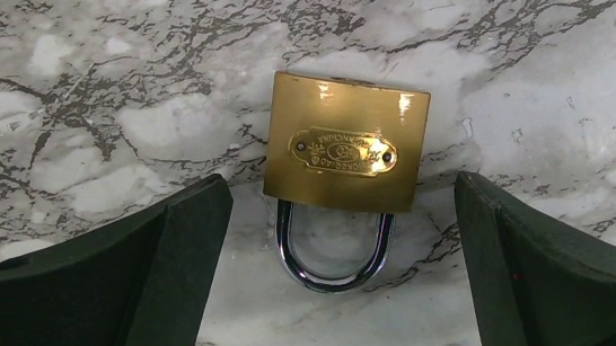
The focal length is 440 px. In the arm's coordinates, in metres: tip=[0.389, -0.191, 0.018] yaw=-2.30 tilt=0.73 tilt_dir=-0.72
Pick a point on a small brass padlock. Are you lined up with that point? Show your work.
Small brass padlock: pixel (344, 138)
Where the gripper would land if lowered straight down: (341, 182)
Offset right in the picture ≈ 0.002 m
Offset up in the picture ≈ 0.016 m
Picture right, in the arm's axes = (cos(yaw), sin(yaw)) = (cos(-2.30), sin(-2.30)) = (-0.666, -0.746)
Picture up, in the arm's axes = (-sin(yaw), cos(yaw)) = (0.746, -0.666)
Move = offset right × picture right + offset up × picture up = 0.002 × (-0.666, -0.746) + 0.016 × (0.746, -0.666) = (0.011, -0.012) m
Goal = tip + move = (0.389, -0.191) + (0.011, -0.012) = (0.400, -0.203) m
Distance to move = √(0.011² + (-0.012)²) = 0.016 m
Lined up (within 0.02 m)? 0.016 < 0.02, so yes
